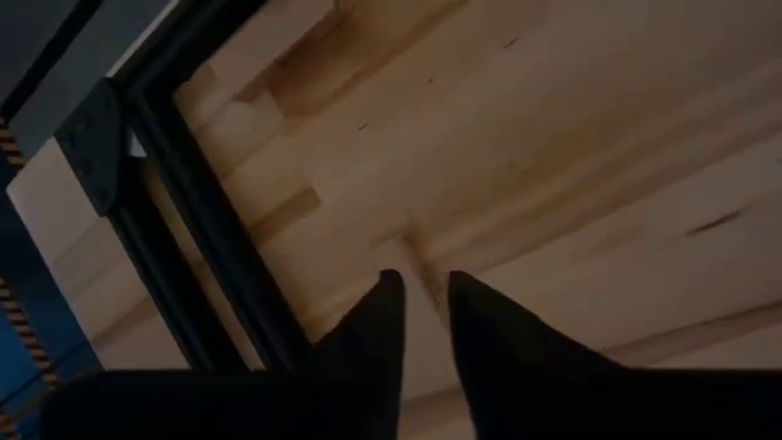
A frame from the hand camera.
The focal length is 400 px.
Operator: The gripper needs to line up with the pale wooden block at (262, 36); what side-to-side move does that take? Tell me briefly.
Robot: Best guess: 7.6 cm left.
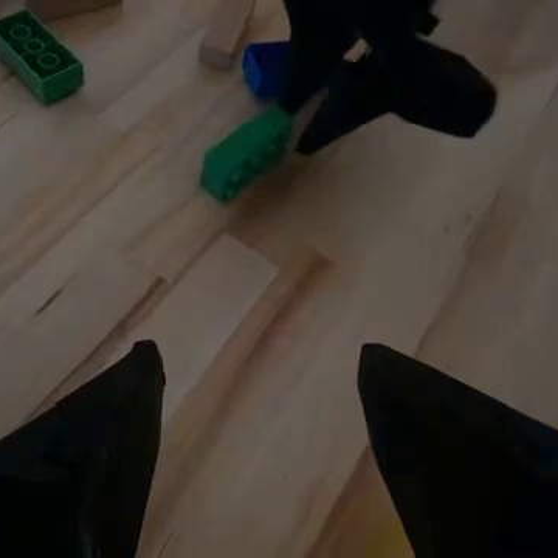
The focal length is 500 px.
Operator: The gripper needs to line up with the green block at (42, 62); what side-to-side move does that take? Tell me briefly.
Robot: Best guess: 12.8 cm left.
